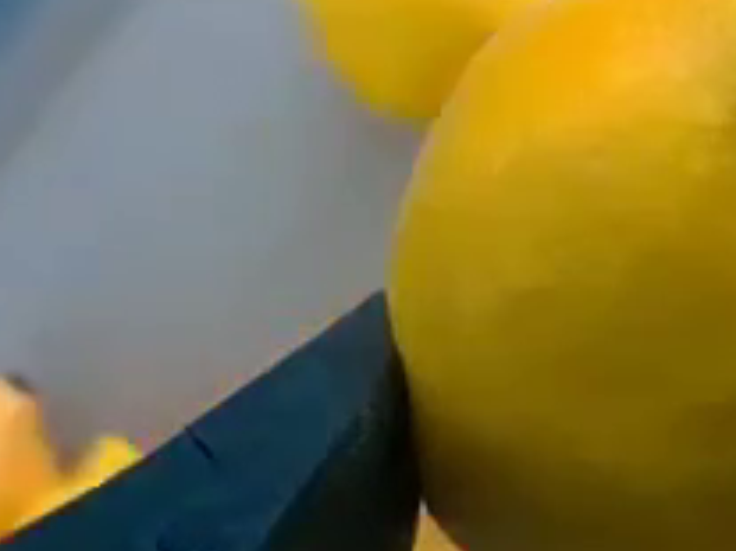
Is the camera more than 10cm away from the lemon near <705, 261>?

No

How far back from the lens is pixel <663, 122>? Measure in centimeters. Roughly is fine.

The depth is 7cm.

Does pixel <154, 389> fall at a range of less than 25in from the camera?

Yes

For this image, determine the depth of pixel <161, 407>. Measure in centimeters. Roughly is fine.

28cm.

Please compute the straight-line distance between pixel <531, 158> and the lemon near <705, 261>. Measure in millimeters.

Estimated: 14mm.

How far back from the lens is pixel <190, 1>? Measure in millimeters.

Close to 287mm.

